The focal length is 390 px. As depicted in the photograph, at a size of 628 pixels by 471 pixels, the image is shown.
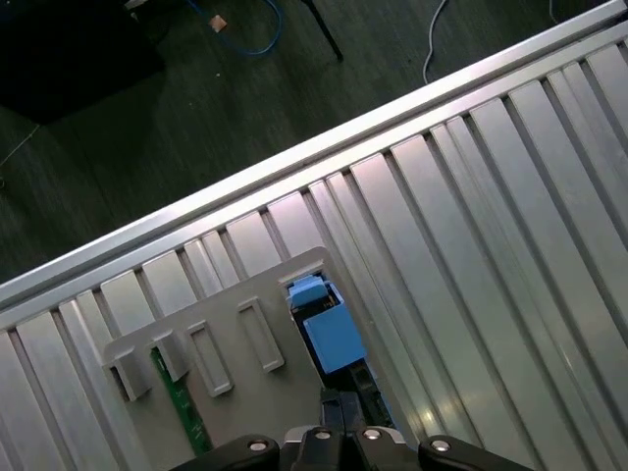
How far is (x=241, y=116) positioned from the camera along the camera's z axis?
1.18 m

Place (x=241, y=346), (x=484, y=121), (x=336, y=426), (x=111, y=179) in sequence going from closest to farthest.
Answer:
(x=336, y=426), (x=241, y=346), (x=484, y=121), (x=111, y=179)

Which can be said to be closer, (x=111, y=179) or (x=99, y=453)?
(x=99, y=453)

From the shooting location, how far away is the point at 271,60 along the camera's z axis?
3.924ft

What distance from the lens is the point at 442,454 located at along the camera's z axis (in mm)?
99

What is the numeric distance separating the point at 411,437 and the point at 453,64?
3.886ft

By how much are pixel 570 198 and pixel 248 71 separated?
1069 mm

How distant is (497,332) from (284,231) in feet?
0.67

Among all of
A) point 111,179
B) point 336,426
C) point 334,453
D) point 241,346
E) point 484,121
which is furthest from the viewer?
point 111,179

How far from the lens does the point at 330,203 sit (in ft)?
1.11

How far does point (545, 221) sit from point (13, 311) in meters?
0.47

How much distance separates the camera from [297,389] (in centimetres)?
32.1

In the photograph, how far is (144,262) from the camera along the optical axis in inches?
13.17

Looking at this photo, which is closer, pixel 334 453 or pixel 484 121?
pixel 334 453

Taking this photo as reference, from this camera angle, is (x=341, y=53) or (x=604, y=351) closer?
(x=604, y=351)

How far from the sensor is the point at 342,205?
1.112 ft

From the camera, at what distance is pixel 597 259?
0.34 m

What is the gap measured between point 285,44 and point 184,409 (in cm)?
116.7

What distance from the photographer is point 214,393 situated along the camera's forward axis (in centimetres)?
30.9

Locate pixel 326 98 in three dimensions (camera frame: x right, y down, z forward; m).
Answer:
(0.037, -0.434, 1.186)

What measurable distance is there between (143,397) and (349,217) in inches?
9.05

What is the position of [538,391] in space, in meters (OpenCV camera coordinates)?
(0.194, 0.130, 0.332)

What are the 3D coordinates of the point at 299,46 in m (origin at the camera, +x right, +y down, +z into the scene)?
(-0.045, -0.604, 1.202)
